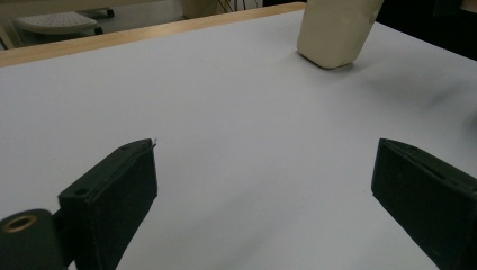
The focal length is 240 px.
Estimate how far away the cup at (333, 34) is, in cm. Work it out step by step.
Physical size ≈ 9.6 cm
Edge pixels: (299, 34), (368, 34)
Apparent size = 368 − 299 = 69 px
Depth = focal length × physical size ÷ apparent size = 240 × 9.6 ÷ 69 = 33.4 cm
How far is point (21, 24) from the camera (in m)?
1.452
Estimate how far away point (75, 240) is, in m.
0.058
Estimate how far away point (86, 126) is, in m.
0.242
